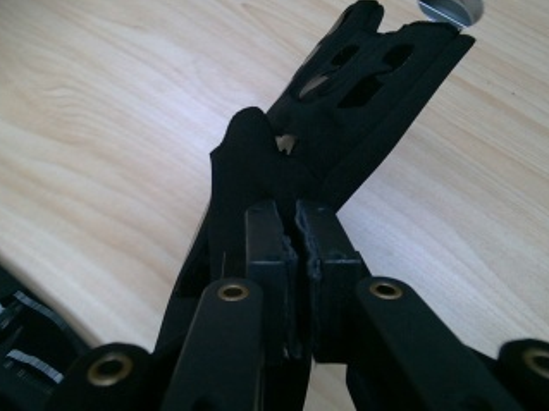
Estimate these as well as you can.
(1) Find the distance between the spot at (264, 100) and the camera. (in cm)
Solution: 25.3
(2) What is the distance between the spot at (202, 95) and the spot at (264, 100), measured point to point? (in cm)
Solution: 4.2
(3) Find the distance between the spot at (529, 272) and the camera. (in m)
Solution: 0.226
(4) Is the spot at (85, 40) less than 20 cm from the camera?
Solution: no
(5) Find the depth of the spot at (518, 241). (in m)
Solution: 0.231
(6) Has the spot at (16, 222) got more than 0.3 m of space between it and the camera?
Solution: no
